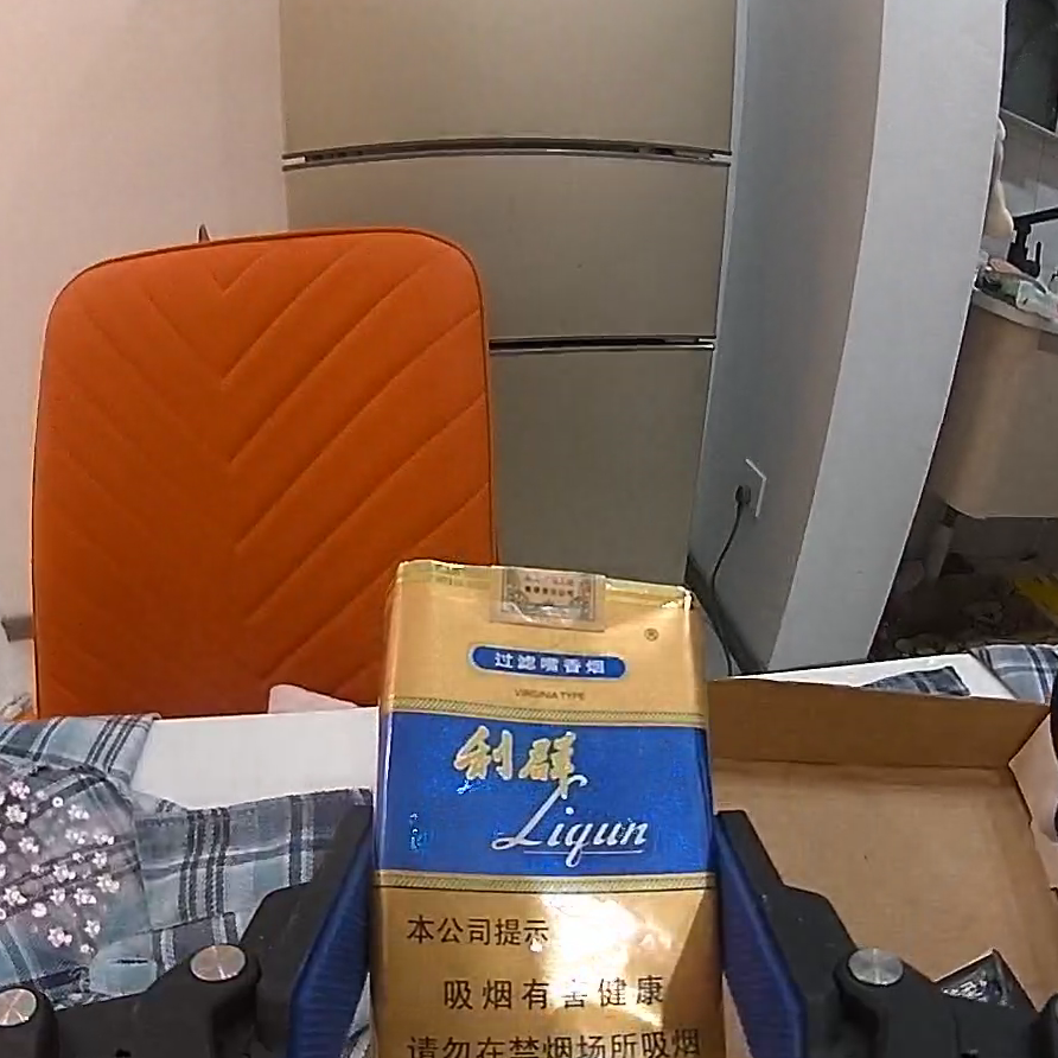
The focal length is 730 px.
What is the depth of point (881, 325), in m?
0.939
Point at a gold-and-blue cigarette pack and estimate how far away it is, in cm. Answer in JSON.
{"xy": [545, 918], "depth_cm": 10.0}
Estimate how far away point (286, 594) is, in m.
0.483
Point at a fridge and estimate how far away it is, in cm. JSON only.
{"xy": [505, 29], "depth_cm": 57.7}
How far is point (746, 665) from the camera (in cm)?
143.1
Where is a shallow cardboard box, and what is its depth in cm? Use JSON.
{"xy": [881, 800], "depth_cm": 26.4}
